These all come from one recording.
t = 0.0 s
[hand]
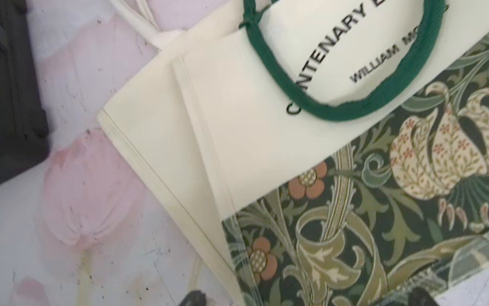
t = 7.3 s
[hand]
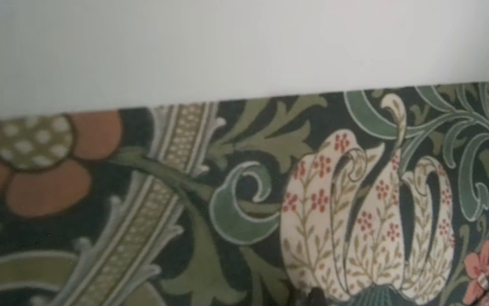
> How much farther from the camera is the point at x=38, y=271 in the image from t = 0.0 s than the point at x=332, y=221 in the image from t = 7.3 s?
23.7 centimetres
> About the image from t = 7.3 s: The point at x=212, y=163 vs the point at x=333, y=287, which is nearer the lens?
the point at x=212, y=163
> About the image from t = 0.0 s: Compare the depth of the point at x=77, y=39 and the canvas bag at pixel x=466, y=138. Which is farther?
the point at x=77, y=39
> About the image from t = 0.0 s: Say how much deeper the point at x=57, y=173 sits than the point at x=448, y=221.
about 19.0 centimetres
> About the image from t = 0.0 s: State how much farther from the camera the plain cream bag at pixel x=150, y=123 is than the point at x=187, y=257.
about 4.7 centimetres
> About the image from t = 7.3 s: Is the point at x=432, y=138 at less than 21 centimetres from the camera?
yes
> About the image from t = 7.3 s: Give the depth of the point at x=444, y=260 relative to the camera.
about 12.4 centimetres
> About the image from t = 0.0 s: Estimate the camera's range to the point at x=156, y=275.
about 30.4 centimetres
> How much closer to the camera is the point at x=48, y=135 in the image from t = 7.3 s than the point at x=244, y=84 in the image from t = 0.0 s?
19.7 centimetres
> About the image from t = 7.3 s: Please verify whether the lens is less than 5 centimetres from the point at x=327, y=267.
no
